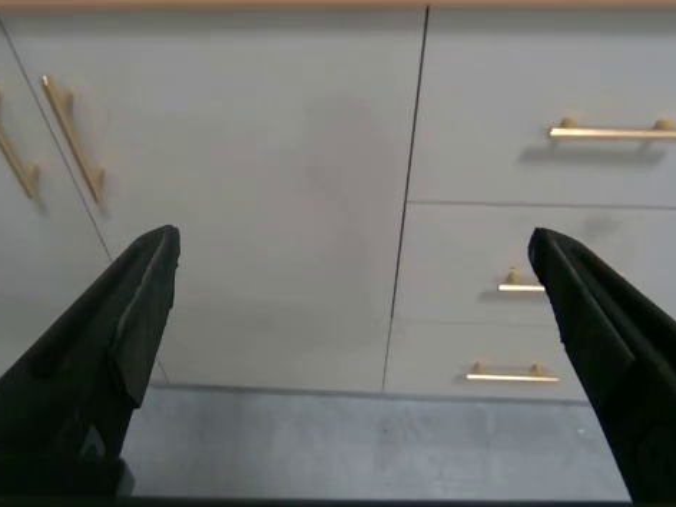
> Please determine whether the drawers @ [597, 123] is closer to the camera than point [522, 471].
Yep.
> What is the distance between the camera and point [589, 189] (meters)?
About 0.494 meters.
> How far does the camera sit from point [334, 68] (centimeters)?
About 40.9 centimeters.
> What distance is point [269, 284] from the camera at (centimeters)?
About 61.3 centimeters.
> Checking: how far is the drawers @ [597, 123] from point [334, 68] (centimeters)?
About 25.3 centimeters.
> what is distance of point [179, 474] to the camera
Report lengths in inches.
About 31.2 inches.
